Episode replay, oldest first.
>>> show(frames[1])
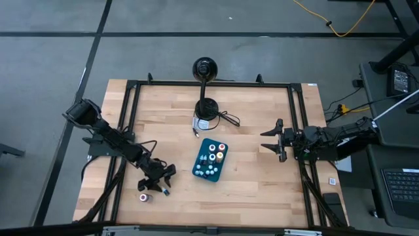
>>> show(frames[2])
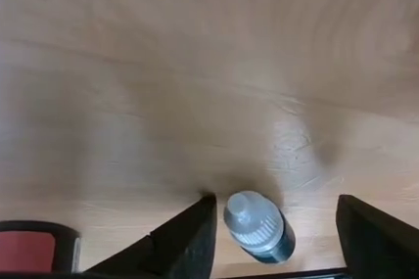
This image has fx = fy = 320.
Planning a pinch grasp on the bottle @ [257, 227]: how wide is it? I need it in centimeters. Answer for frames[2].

About 1.7 centimetres.

